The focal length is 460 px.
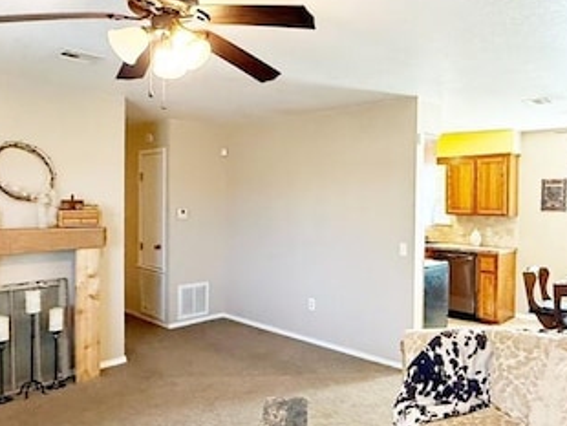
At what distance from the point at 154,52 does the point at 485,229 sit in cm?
576

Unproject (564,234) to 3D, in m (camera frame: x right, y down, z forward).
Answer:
(3.76, 0.29, 5.72)

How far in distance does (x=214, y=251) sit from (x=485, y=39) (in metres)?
4.47

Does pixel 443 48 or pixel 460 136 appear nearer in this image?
pixel 443 48

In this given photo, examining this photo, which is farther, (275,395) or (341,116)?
(341,116)

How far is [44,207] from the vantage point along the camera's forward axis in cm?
421

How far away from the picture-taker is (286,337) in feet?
17.8

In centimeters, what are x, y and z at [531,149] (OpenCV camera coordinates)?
(346, -89, 600)

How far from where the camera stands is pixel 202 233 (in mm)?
6130

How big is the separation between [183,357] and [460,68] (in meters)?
3.72

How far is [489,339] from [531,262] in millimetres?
4291

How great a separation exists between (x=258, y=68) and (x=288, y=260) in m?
3.48

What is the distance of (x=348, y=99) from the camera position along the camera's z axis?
4.46m

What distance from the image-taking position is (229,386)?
4.02 meters

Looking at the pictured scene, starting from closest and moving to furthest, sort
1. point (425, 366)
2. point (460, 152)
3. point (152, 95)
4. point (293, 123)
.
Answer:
point (425, 366) < point (152, 95) < point (293, 123) < point (460, 152)

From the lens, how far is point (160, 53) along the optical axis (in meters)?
2.03

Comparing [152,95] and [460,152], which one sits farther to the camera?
[460,152]

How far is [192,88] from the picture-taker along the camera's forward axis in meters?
4.15

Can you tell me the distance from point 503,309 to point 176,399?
14.4 feet

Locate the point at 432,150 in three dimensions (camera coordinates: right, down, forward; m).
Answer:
(1.54, -0.63, 4.49)

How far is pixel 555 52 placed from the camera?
9.03ft

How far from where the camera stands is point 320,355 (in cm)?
477

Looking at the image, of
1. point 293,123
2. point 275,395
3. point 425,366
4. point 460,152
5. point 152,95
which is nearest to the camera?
point 425,366
